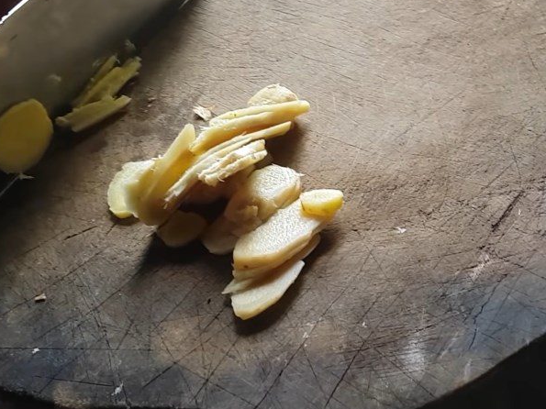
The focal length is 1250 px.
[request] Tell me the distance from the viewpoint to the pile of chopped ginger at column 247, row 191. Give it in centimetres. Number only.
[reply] 53.5
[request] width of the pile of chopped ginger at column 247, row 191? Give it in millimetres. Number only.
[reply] 74
